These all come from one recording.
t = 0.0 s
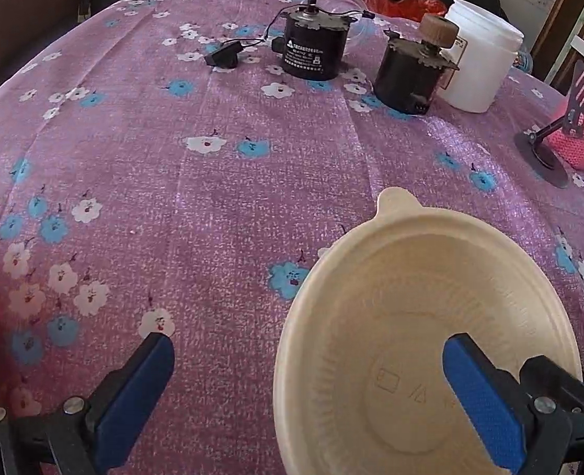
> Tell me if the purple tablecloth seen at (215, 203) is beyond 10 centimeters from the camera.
Yes.
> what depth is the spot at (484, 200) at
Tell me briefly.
The spot at (484, 200) is at a depth of 20.9 centimeters.
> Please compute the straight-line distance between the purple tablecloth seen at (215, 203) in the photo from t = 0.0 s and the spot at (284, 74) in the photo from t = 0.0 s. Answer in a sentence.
As the crow flies, the purple tablecloth seen at (215, 203) in the photo from t = 0.0 s to the spot at (284, 74) in the photo from t = 0.0 s is 16.4 centimeters.
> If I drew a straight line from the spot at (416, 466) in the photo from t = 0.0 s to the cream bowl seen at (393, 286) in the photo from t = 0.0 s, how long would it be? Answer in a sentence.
distance from the spot at (416, 466) in the photo from t = 0.0 s to the cream bowl seen at (393, 286) in the photo from t = 0.0 s is roughly 8.5 centimeters
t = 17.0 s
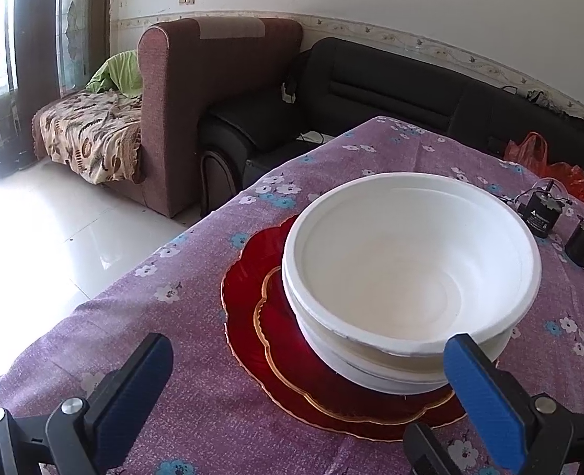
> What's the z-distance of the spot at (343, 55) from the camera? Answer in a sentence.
The camera is separated from the spot at (343, 55) by 143.2 centimeters.
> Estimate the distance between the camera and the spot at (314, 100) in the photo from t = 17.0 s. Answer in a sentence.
The distance from the camera to the spot at (314, 100) in the photo from t = 17.0 s comes out to 150.6 centimeters.
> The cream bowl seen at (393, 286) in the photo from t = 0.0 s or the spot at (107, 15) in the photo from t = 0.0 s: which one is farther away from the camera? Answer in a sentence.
Comparing the spot at (107, 15) in the photo from t = 0.0 s and the cream bowl seen at (393, 286) in the photo from t = 0.0 s, the more distant object is the spot at (107, 15) in the photo from t = 0.0 s.
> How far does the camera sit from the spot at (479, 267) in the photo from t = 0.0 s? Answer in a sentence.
In camera coordinates, the spot at (479, 267) in the photo from t = 0.0 s has a depth of 13.3 centimeters.
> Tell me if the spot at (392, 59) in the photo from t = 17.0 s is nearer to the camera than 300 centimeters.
Yes.
